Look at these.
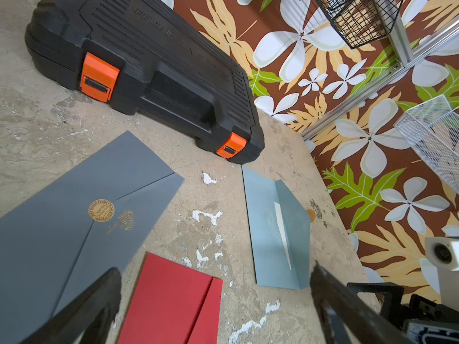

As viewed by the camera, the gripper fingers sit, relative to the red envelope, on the right.
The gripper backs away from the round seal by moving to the right.
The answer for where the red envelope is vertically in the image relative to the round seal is down.
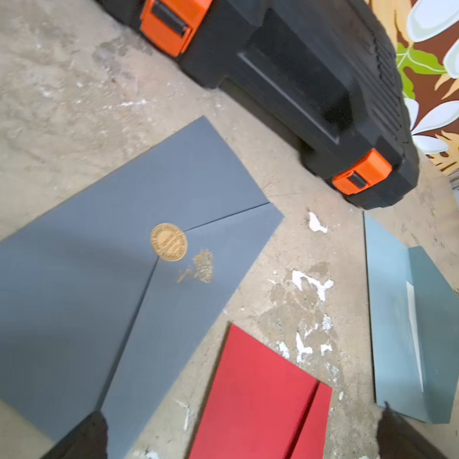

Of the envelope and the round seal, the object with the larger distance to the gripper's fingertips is the round seal.
